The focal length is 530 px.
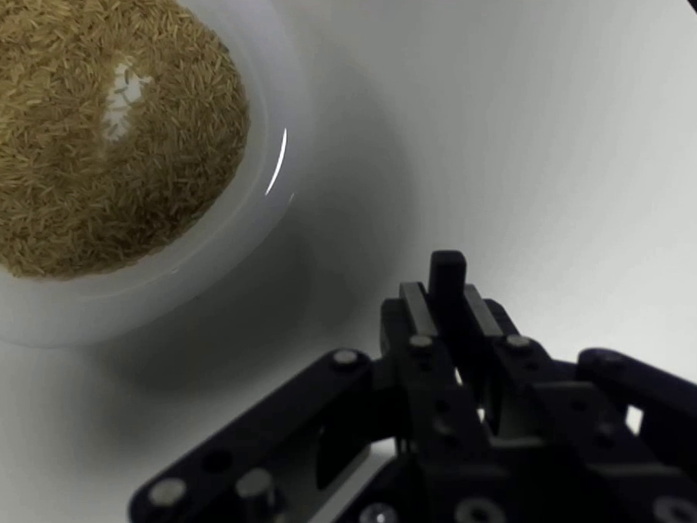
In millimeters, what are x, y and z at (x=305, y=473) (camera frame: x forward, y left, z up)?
(104, 8, -42)

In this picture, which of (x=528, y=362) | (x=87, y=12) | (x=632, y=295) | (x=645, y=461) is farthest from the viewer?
(x=632, y=295)

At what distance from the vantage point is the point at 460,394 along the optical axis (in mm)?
100

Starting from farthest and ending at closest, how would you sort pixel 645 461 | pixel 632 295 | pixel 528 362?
pixel 632 295 → pixel 528 362 → pixel 645 461

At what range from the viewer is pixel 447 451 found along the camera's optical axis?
0.085 metres

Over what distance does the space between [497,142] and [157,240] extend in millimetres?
189

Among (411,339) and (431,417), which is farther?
(411,339)

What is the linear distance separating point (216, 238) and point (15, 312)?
0.100 meters

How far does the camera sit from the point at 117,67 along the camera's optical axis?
10.89 inches

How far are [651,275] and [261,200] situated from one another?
0.216 meters

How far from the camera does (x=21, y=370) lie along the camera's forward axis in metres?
0.274

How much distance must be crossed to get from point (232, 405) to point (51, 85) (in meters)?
0.191

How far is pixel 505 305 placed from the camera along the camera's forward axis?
288mm

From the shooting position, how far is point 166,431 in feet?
0.906

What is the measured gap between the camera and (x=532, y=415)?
0.334 feet

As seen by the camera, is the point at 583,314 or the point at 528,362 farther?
the point at 583,314

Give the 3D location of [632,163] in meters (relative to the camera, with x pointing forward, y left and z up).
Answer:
(0.294, -0.157, 0.054)

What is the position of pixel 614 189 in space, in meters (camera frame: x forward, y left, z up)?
(0.293, -0.147, 0.040)

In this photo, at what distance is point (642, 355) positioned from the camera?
0.952 ft

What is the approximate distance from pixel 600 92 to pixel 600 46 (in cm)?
2.6

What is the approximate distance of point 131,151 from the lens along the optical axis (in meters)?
0.270

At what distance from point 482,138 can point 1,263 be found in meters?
0.255
